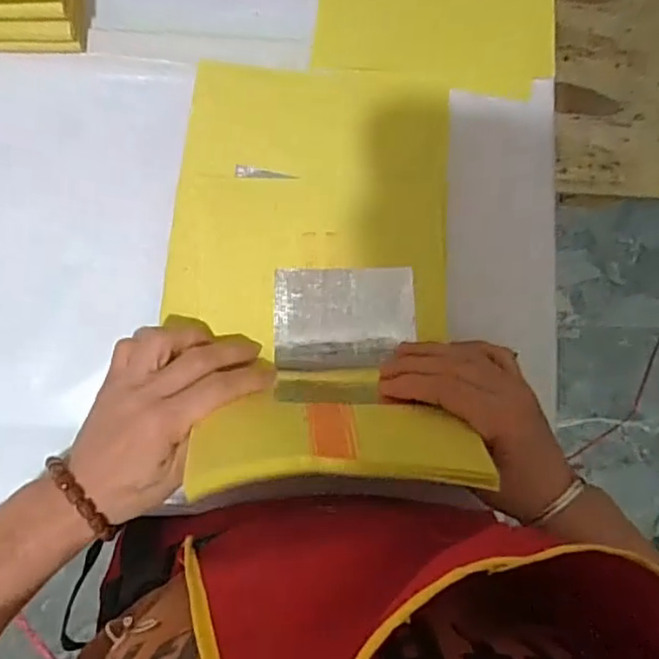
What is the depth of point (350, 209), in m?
0.314
